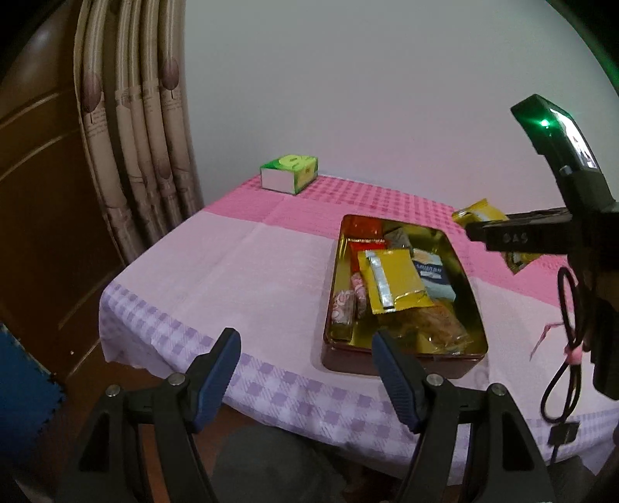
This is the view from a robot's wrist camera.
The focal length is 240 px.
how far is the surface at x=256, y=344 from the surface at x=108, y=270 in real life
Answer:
36.9 inches
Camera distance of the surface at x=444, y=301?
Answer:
10.0 inches
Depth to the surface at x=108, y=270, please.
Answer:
30.0 inches
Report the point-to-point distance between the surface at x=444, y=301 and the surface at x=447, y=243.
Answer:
4.7 inches
